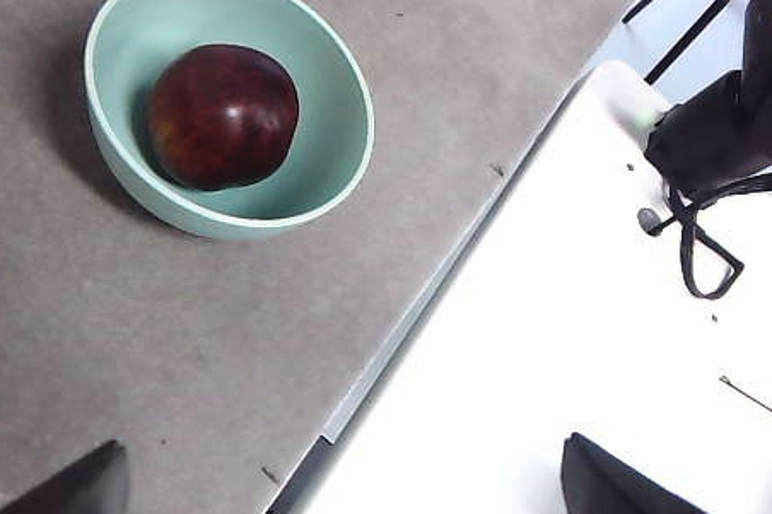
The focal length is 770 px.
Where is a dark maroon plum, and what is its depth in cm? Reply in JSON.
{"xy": [222, 105], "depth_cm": 30.8}
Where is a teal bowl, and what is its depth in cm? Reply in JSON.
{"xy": [173, 11], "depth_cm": 33.8}
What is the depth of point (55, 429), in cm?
28.9
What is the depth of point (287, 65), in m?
0.36
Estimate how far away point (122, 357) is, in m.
0.31
